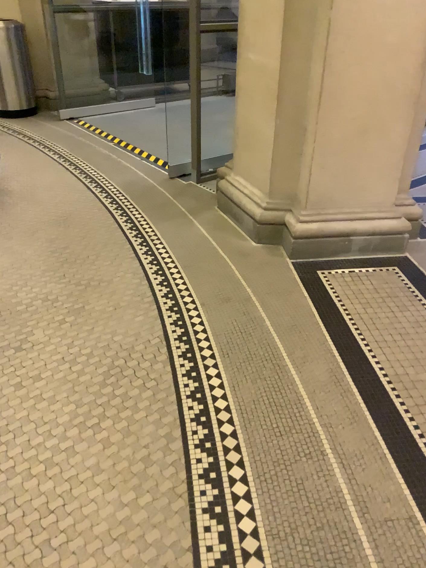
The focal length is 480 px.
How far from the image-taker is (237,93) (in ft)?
9.87

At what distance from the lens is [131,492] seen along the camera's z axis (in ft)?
5.15

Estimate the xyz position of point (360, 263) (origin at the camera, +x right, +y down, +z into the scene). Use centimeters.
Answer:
(89, -13, 290)

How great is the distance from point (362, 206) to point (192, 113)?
163cm

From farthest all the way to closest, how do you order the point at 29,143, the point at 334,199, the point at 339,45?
the point at 29,143
the point at 334,199
the point at 339,45

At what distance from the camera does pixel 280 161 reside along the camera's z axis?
2887mm

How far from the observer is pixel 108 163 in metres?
4.35

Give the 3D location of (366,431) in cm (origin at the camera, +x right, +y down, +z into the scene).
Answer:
(57, 54, 179)

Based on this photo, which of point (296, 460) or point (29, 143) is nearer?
point (296, 460)

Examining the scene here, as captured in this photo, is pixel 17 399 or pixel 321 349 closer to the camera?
pixel 17 399

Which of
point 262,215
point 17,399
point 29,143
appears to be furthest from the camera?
point 29,143

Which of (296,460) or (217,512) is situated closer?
(217,512)

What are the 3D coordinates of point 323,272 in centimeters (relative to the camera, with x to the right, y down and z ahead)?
(64, -7, 280)

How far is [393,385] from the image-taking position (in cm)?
199

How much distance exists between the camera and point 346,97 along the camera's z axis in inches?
98.8

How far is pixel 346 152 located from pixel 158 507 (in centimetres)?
206

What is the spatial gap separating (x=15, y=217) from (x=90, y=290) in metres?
1.15

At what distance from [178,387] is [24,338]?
796 mm

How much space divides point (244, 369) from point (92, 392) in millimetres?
637

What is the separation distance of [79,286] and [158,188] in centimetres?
150

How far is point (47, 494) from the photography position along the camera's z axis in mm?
1555

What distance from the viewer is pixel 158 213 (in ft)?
11.3

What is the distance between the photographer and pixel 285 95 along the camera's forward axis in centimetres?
269
